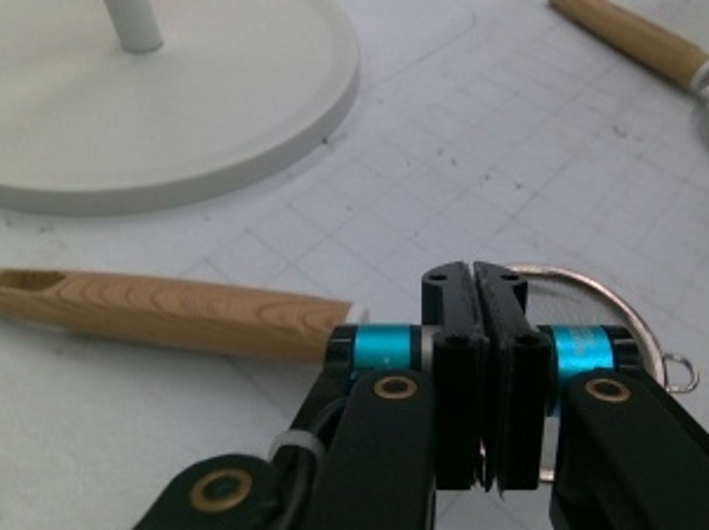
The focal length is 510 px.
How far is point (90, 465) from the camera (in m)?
0.140
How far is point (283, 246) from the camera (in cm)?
19.2
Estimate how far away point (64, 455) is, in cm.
14.0
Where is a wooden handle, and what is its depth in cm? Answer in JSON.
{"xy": [189, 314], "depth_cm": 14.7}
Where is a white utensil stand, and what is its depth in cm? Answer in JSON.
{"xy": [90, 116], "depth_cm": 21.1}
